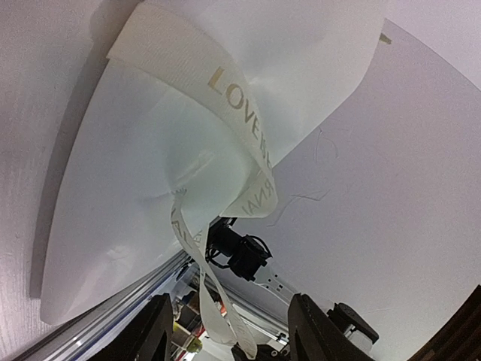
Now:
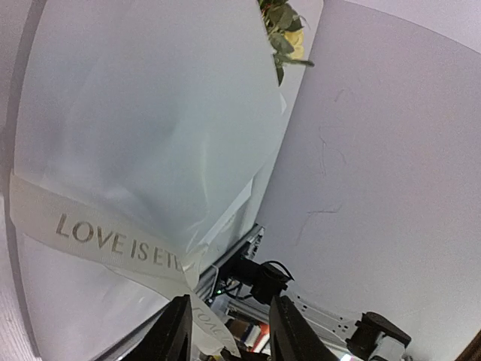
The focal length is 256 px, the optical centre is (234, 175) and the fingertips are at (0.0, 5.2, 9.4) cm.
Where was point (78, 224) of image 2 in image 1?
[234, 85]
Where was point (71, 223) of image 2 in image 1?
[226, 81]
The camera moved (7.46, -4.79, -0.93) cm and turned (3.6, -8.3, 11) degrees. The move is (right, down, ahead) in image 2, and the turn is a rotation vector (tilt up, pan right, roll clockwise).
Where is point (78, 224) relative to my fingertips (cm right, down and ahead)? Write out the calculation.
In image 1: (234, 85)
Lens distortion: too large to triangulate
Estimated depth ≈ 9.6 cm
Right of the camera ≈ -6.8 cm
Down from the camera ≈ 2.1 cm
Offset = (right, down, depth) - fingertips = (-6.8, 2.1, 9.6) - (0.0, 5.2, 9.4) = (-6.8, -3.1, 0.2) cm
Would closing now pinch that exact spot? no
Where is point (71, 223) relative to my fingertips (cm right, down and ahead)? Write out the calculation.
In image 1: (226, 81)
Lens distortion: too large to triangulate
Estimated depth ≈ 9.5 cm
Right of the camera ≈ -7.0 cm
Down from the camera ≈ 2.1 cm
Offset = (right, down, depth) - fingertips = (-7.0, 2.1, 9.5) - (0.0, 5.2, 9.4) = (-7.0, -3.1, 0.1) cm
Would closing now pinch that exact spot? no
